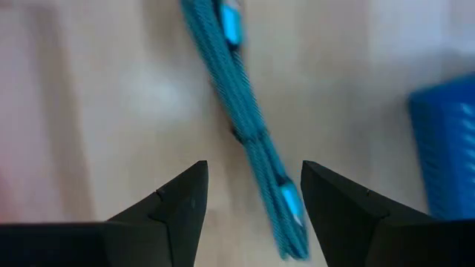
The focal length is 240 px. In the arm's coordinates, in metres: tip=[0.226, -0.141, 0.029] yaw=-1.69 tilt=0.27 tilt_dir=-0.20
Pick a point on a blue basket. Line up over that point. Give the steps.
Blue basket: at (442, 103)
Going straight down, the gripper lands at: (255, 160)
Gap right in the picture ≈ 0.089 m
Gap up in the picture ≈ 0.033 m
Picture right, in the arm's axes = (cos(yaw), sin(yaw)) = (cos(-1.69), sin(-1.69)) = (-0.119, -0.993)
Picture up, in the arm's axes = (-sin(yaw), cos(yaw)) = (0.993, -0.119)
Move = gap right × picture right + gap up × picture up = 0.089 × (-0.119, -0.993) + 0.033 × (0.993, -0.119) = (0.022, -0.092) m
Goal = tip + move = (0.226, -0.141) + (0.022, -0.092) = (0.248, -0.233) m
Distance to move = √(0.022² + (-0.092)²) = 0.095 m
Lined up already (within 0.02 m)? 0.095 ≥ 0.02, so no
